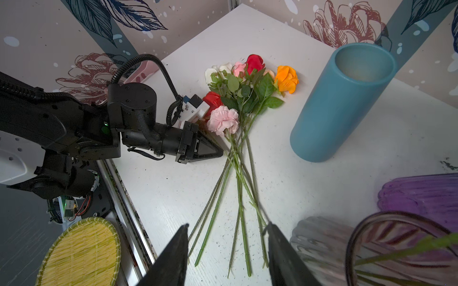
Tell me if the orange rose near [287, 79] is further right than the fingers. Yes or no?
yes
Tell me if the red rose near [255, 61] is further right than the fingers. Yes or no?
yes
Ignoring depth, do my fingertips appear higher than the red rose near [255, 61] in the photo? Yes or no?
No.
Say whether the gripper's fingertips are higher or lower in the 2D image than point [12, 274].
The gripper's fingertips are higher in the 2D image.
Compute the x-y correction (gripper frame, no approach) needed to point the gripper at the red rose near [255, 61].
The sideways and vertical offset from the gripper's axis to the red rose near [255, 61] is 7.5 cm right and 7.2 cm up.
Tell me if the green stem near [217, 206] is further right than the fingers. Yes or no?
no
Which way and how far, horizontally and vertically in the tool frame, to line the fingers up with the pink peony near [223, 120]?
The gripper should go 0.7 cm left and 4.3 cm down.
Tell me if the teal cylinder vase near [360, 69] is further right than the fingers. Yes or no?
yes
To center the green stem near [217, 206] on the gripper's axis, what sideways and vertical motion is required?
In the gripper's own frame, pointing the fingers straight at the green stem near [217, 206] calls for a shift of 2.1 cm left and 19.6 cm down.
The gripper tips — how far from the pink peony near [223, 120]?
The pink peony near [223, 120] is 29.5 cm away.
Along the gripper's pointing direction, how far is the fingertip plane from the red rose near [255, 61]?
About 39.8 cm, forward only.
